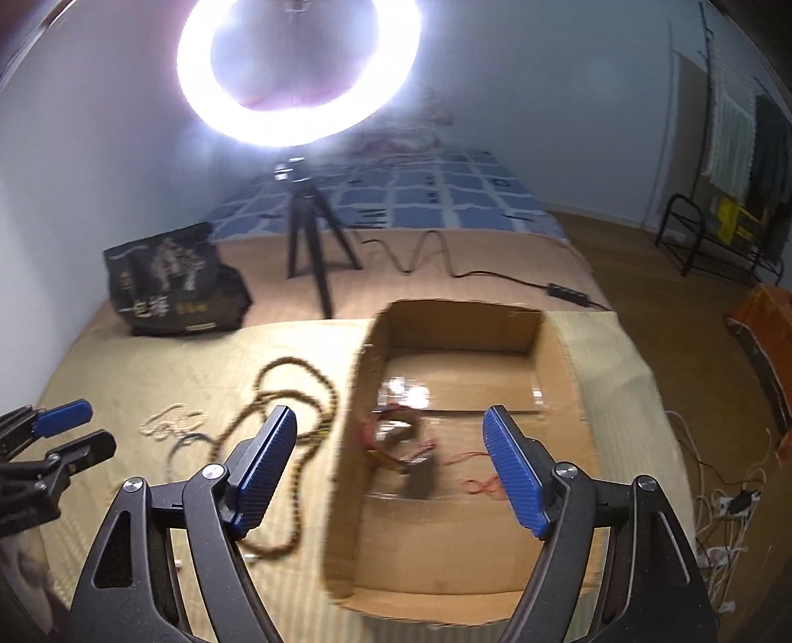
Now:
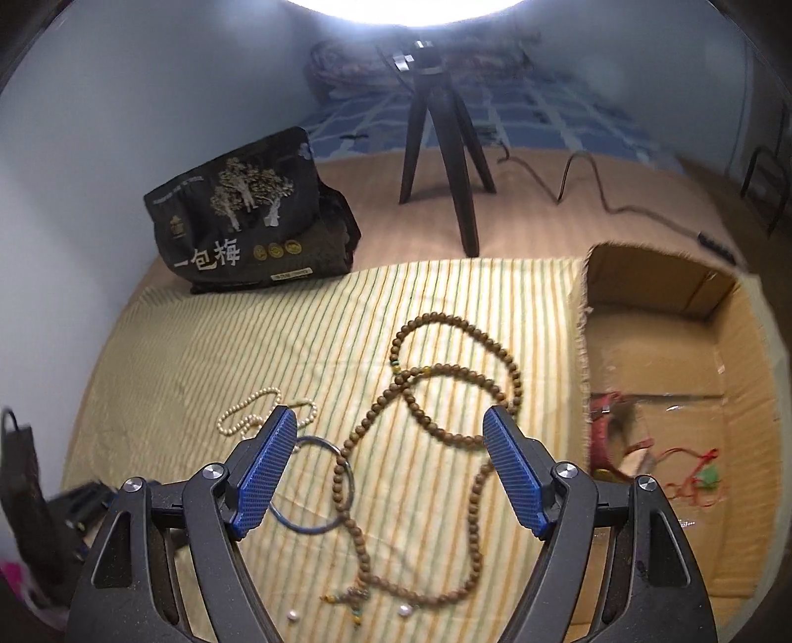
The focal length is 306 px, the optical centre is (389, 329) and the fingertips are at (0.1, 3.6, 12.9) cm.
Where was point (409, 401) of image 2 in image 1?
[262, 412]
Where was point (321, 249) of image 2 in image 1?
[219, 309]
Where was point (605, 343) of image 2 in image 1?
[408, 375]
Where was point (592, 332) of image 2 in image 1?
[396, 367]
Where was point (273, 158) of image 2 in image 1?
[193, 241]
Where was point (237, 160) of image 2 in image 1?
[170, 239]
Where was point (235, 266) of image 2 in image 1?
[164, 316]
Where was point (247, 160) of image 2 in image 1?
[177, 240]
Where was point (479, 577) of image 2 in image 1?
[301, 536]
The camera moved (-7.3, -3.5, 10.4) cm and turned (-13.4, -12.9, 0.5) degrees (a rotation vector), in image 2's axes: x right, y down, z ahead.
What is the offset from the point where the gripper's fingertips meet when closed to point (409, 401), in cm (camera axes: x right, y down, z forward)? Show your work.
Match in image 1: (262, 412)
Lens distortion: too large to triangulate
Estimated depth ≈ 20.4 cm
Right of the camera = (x − centre x) × depth ÷ focal length = (409 − 389) × 20.4 ÷ 306 = 1.3 cm
Down from the camera = (y − centre y) × depth ÷ focal length = (401 − 329) × 20.4 ÷ 306 = 4.8 cm
From the fingertips = (right, down, depth) − fingertips = (1.3, 4.8, 20.4) − (0.1, 3.6, 12.9) = (1.2, 1.2, 7.5) cm
If I closed now, would that point be between the fingertips? no
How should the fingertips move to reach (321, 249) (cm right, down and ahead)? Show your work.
Match in image 1: (219, 309)
Lens distortion: too large to triangulate
Estimated depth ≈ 26.0 cm
Right of the camera ≈ -6.1 cm
Down from the camera ≈ -7.1 cm
From the fingertips = (right, down, depth) − fingertips = (-6.1, -7.1, 26.0) − (0.1, 3.6, 12.9) = (-6.2, -10.7, 13.1) cm
If I closed now, would that point be between the fingertips? no
